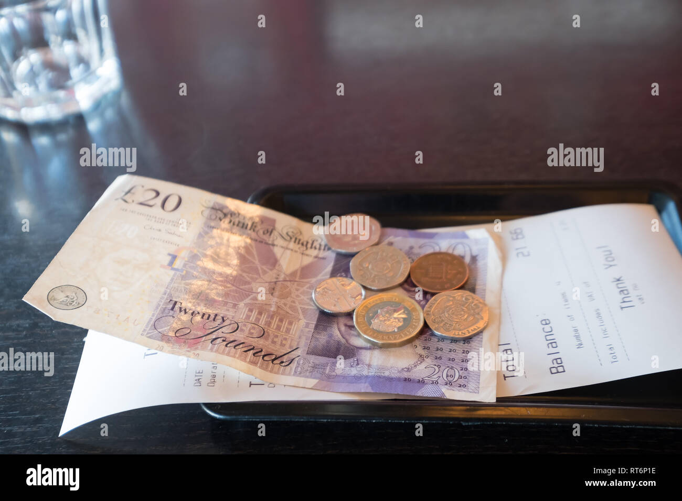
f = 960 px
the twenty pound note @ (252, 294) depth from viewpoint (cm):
32.1
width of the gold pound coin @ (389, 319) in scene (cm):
2.3
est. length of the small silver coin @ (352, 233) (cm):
2.1
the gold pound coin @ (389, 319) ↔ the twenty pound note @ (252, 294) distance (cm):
4.7
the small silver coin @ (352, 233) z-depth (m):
0.347
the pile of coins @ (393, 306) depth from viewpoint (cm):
31.6
